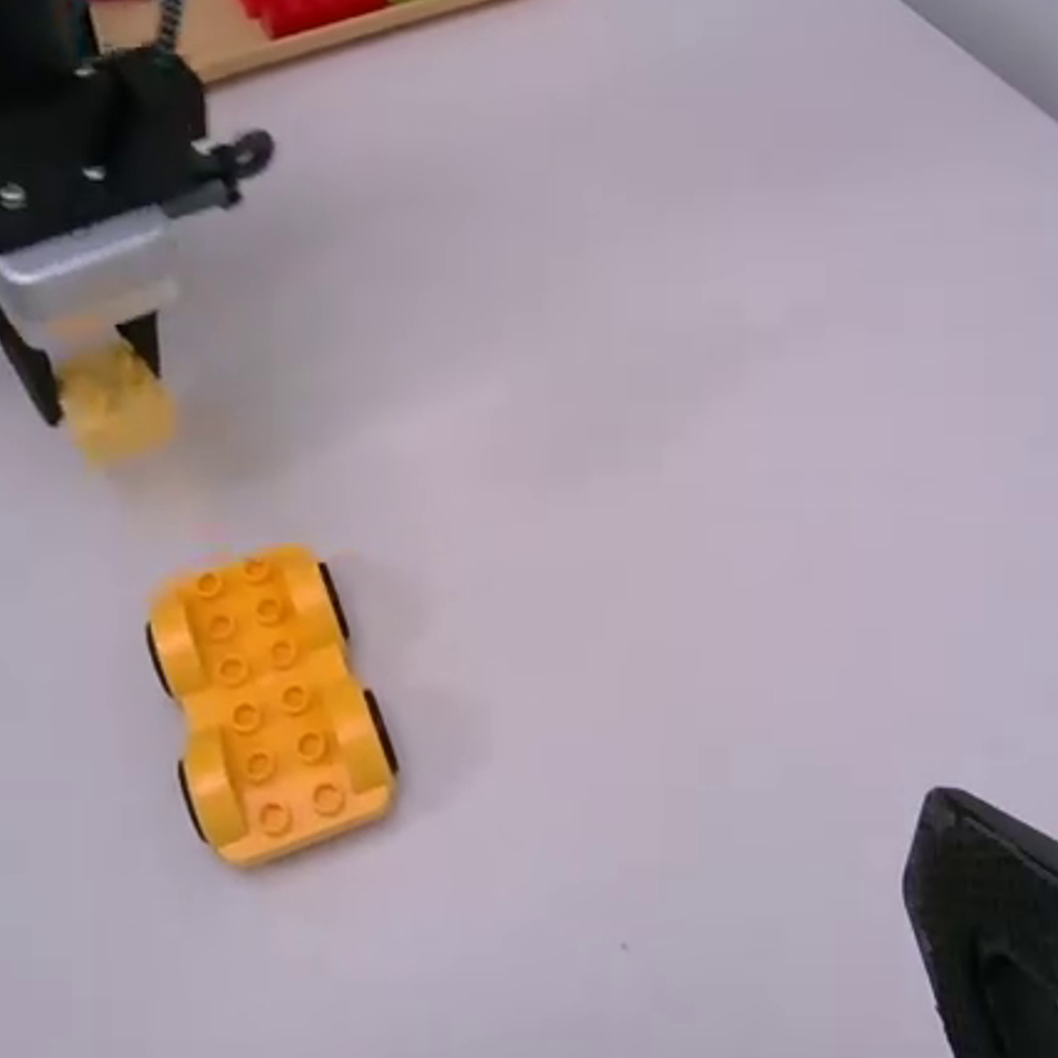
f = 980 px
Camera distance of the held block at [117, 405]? About 0.317 meters.
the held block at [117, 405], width It's about 0.034 meters across.
